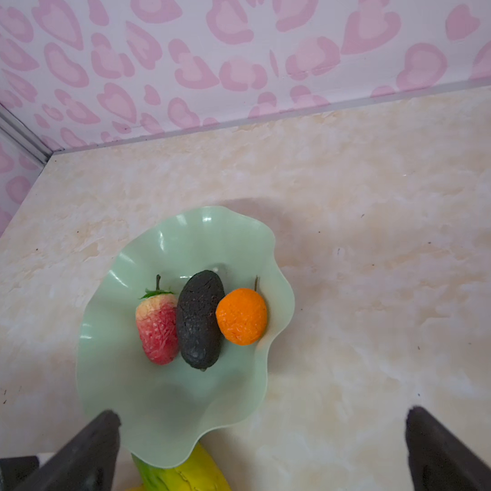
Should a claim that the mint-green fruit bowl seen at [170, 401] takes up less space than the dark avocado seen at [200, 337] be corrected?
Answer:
yes
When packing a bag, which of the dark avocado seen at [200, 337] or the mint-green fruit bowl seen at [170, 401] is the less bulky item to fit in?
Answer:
the dark avocado
